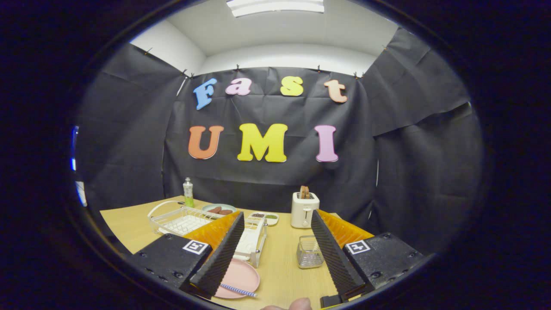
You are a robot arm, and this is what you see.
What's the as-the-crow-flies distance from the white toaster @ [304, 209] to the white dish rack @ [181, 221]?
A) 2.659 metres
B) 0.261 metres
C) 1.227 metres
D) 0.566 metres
D) 0.566 metres
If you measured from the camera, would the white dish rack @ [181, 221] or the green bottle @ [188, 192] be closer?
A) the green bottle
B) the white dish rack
B) the white dish rack
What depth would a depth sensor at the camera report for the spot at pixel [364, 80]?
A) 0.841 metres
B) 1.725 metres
A) 0.841 metres
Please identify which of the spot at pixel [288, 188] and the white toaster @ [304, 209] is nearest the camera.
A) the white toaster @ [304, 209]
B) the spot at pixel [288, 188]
A) the white toaster @ [304, 209]
